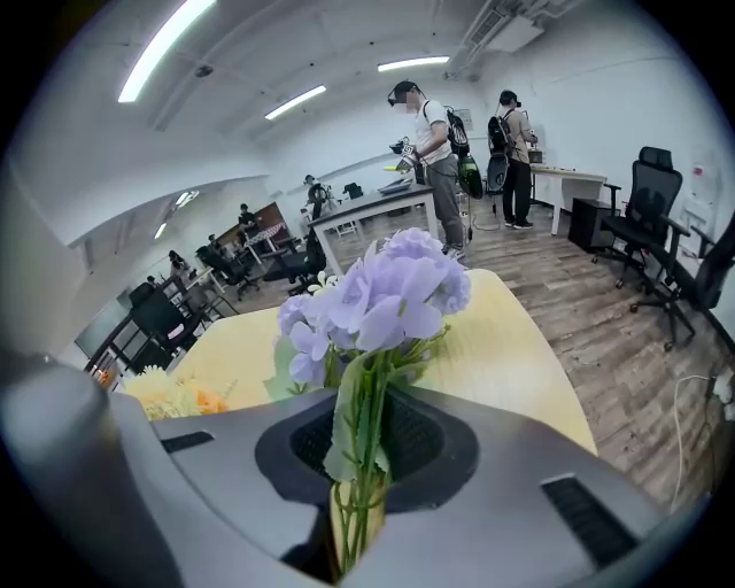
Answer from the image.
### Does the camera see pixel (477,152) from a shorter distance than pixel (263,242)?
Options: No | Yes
Yes

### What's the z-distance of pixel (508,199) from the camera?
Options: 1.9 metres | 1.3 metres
1.9 metres

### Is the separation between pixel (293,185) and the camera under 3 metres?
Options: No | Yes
No

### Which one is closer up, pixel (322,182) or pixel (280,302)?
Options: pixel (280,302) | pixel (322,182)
pixel (280,302)

